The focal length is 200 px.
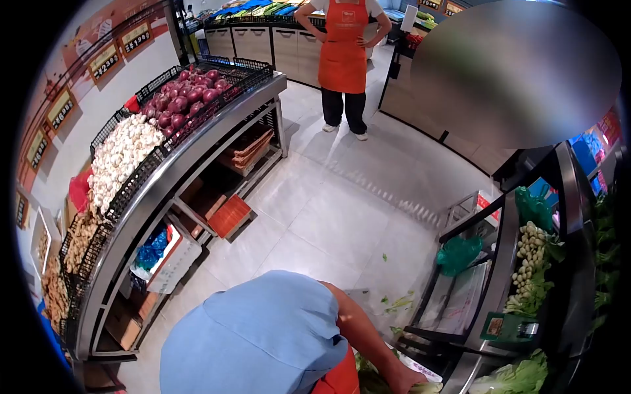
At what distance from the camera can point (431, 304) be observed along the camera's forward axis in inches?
47.06

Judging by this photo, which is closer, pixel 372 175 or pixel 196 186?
pixel 196 186

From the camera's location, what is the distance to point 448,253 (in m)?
1.242

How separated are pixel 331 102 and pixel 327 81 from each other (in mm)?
244

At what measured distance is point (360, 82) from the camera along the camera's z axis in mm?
1377

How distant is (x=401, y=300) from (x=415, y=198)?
0.861m

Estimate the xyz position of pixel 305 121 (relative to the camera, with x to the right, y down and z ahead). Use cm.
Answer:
(-17.6, -75.2, 186.0)

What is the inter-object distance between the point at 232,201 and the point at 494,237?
1.940 meters

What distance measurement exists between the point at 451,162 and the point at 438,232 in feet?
3.211

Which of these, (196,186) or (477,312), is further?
(196,186)

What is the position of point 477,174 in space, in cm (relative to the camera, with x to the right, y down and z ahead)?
(195.0, -30.5, 198.8)

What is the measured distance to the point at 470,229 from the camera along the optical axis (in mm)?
1450

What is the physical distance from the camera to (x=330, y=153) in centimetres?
175.4

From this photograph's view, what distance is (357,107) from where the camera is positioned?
1.612 meters

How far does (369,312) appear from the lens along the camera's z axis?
1197mm

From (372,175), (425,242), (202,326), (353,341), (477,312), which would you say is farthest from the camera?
(372,175)

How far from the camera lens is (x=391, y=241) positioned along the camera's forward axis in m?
1.399

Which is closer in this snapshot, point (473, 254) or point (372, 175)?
point (473, 254)

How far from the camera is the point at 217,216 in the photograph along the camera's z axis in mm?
1210

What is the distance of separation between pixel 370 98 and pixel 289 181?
4.738 feet

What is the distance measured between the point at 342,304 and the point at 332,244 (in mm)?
1034

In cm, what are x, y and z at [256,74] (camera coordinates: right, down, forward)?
(-36.6, -67.8, 90.6)

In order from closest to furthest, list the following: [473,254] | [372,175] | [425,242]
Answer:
[473,254]
[425,242]
[372,175]
